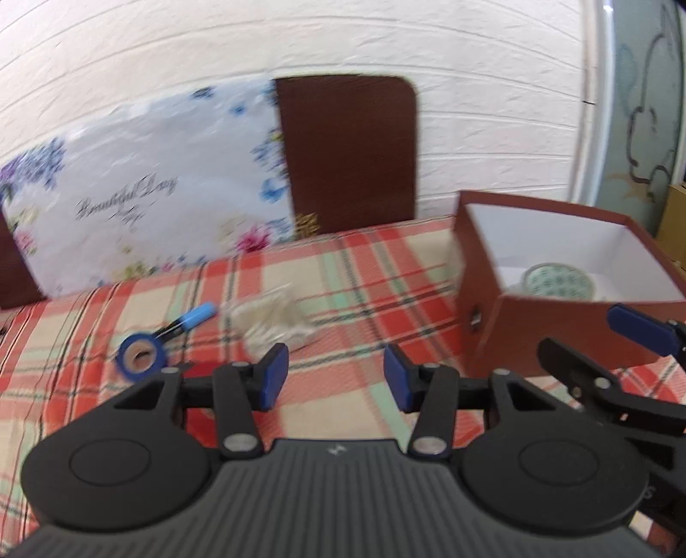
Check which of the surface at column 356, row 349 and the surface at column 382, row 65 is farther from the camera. The surface at column 382, row 65.
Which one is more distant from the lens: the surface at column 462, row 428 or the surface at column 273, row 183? The surface at column 273, row 183.
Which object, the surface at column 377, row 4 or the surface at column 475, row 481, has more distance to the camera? The surface at column 377, row 4.
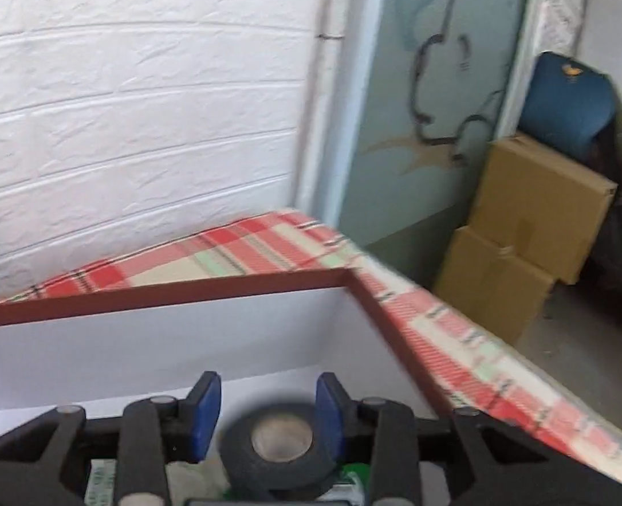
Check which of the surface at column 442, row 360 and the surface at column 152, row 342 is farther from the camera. The surface at column 442, row 360.
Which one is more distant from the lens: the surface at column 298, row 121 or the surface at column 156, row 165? The surface at column 298, row 121.
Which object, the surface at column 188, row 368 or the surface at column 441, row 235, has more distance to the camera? The surface at column 441, row 235.
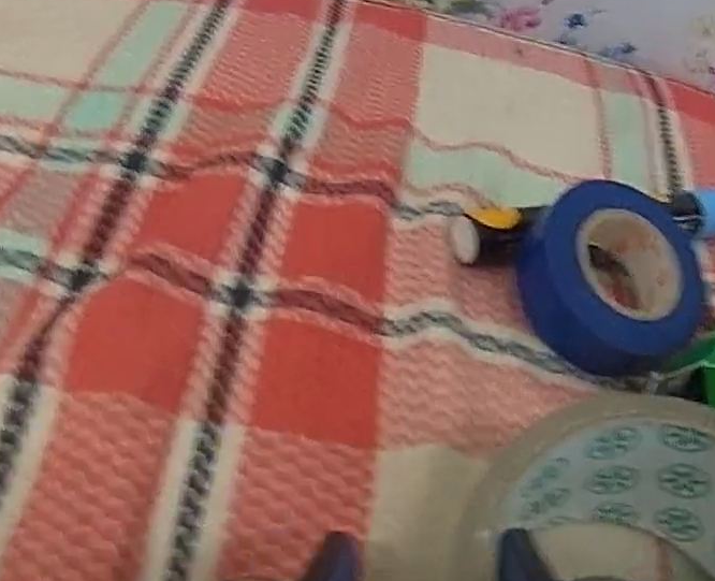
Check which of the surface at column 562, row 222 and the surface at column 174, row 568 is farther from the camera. The surface at column 562, row 222.
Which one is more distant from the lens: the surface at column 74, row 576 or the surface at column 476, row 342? The surface at column 476, row 342.
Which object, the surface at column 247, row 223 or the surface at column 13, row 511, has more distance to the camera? The surface at column 247, row 223.
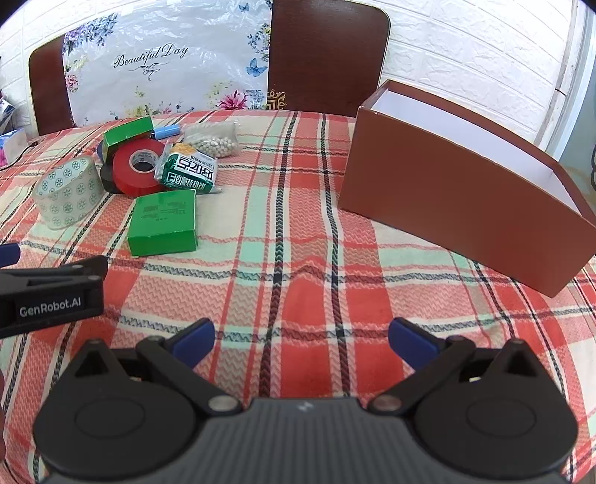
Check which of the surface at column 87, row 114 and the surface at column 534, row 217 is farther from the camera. The surface at column 87, row 114.
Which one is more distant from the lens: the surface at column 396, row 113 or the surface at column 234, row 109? The surface at column 234, row 109.
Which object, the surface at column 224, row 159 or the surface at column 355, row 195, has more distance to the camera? The surface at column 224, row 159.
